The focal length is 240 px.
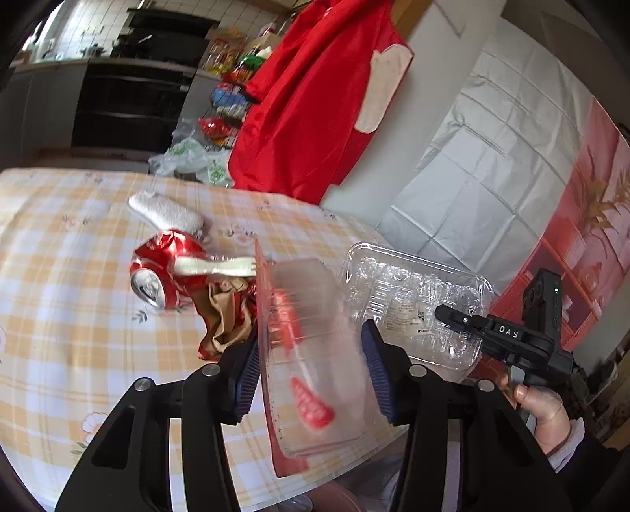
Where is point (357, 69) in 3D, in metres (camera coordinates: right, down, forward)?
(0.107, -0.467, 0.446)

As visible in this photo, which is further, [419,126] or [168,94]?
[168,94]

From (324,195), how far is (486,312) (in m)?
0.572

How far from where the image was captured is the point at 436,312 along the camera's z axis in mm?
249

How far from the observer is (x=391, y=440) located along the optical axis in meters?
0.231

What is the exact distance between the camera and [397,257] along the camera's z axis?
27.4cm

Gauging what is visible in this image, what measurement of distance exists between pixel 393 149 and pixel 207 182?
2.658 ft

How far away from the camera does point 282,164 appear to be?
576mm

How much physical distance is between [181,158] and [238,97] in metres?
0.464

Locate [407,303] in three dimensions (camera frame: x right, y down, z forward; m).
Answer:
(0.109, 0.048, 0.263)

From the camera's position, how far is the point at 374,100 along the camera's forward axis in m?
0.502

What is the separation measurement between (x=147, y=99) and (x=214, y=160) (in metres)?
0.976

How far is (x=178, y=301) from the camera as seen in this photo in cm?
23.1

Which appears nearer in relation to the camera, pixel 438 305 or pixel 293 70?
pixel 438 305

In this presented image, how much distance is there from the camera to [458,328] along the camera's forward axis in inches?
9.08

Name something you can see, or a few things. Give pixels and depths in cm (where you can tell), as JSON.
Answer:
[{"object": "tray", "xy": [311, 355]}, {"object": "table", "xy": [59, 256]}, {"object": "white wad", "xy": [165, 211], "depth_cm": 34.3}, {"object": "white fork", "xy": [221, 268], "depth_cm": 26.7}, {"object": "crushed red can", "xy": [165, 272], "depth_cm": 22.4}, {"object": "red cloth", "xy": [315, 99], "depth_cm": 47.7}]

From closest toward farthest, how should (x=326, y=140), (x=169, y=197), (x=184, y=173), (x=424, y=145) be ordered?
1. (x=169, y=197)
2. (x=326, y=140)
3. (x=424, y=145)
4. (x=184, y=173)

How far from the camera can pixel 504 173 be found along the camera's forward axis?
622 millimetres
